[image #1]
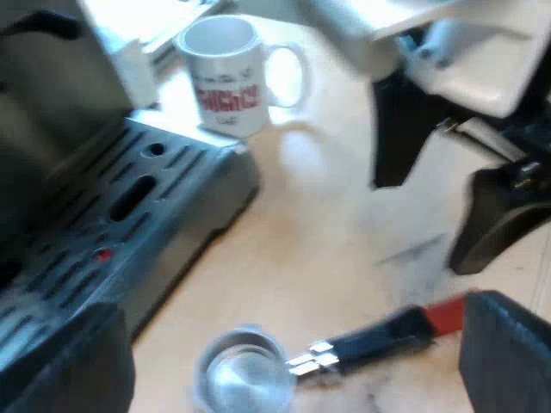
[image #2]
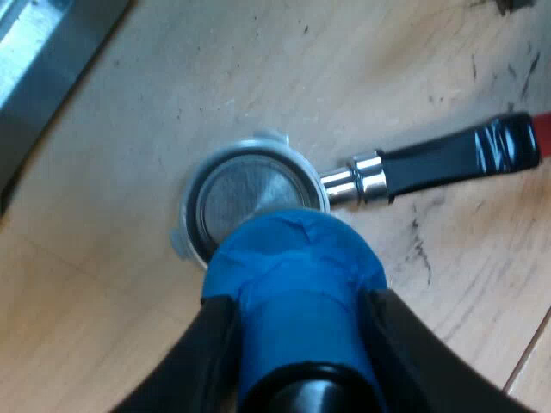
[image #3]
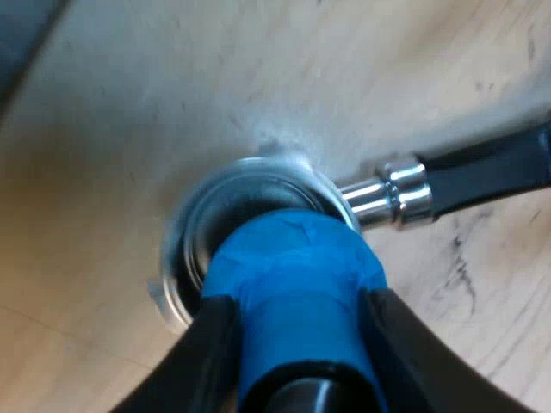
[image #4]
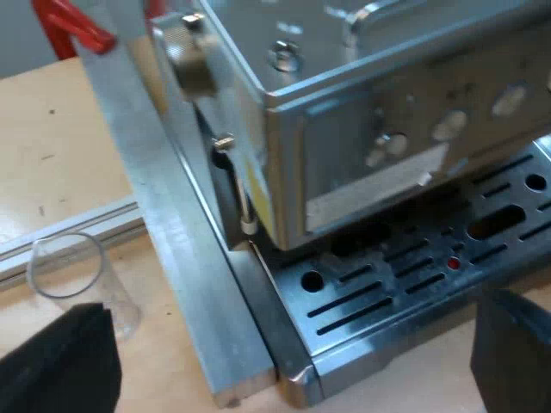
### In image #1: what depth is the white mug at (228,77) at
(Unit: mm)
489mm

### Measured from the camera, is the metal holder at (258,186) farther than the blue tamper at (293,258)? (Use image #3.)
yep

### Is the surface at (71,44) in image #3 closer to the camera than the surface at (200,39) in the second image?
yep

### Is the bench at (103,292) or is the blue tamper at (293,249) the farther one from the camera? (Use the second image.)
the bench

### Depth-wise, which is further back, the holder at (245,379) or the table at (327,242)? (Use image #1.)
the table

